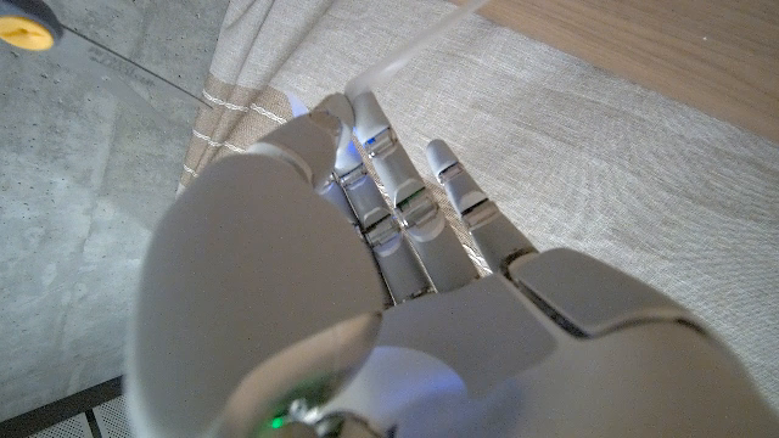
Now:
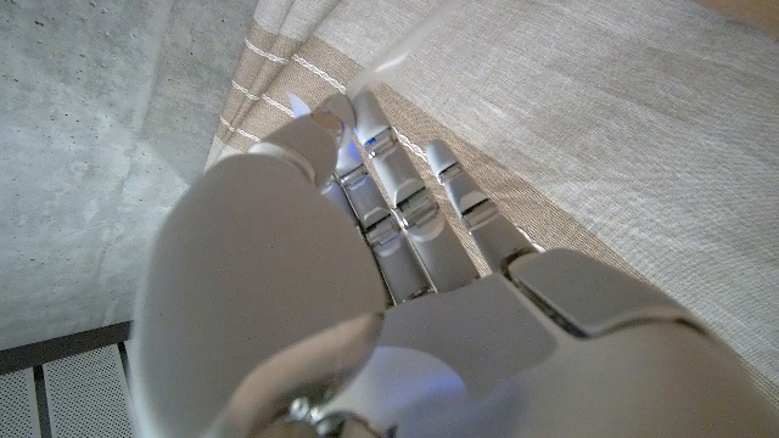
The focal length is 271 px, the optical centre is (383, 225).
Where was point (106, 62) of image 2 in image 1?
[60, 128]
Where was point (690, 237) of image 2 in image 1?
[592, 238]
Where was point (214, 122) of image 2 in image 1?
[178, 170]
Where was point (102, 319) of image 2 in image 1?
[66, 388]
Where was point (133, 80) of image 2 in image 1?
[90, 141]
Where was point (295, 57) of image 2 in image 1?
[253, 106]
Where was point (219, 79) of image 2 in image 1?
[180, 130]
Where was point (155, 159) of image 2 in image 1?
[117, 214]
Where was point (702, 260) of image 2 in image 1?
[603, 256]
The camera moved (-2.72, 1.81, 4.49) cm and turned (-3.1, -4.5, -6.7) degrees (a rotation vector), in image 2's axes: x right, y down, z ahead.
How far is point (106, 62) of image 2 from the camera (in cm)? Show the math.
In image 1: (60, 128)
Lens distortion: small, but non-square pixels can throw off triangulation
Estimated depth: about 59.5 cm
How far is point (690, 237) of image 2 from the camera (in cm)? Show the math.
In image 1: (592, 238)
Lens distortion: small
Corrected for the turn = (592, 238) rotated by (3.1, 4.5, 6.7) degrees = (625, 251)
Parallax in x = 625 - 690 = -65 px
Pixels from centre = 625 - 383 = 242 px
Depth = (focal length * move right - pixels from centre * move ahead) / parallax = (271 * (-2.72) - 242 * 4.49) / (-65) = (-737.12 - 1086.58) / (-65) = -1823.7 / (-65) = 28.1 cm
